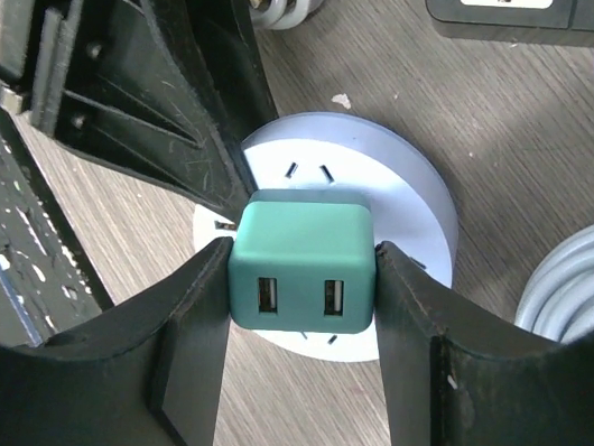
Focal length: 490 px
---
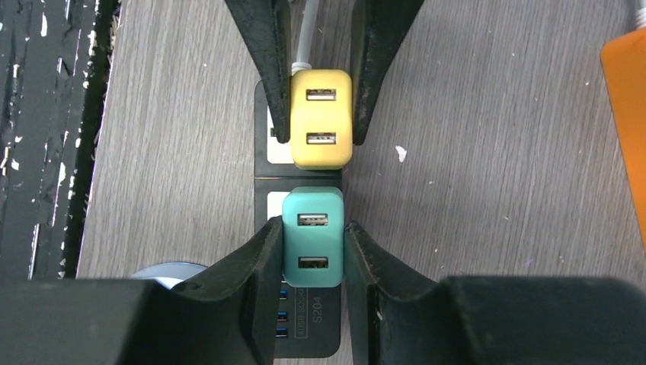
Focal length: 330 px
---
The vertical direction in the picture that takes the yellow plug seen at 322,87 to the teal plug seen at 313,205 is down.
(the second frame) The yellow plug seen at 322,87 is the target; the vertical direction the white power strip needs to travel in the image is up.
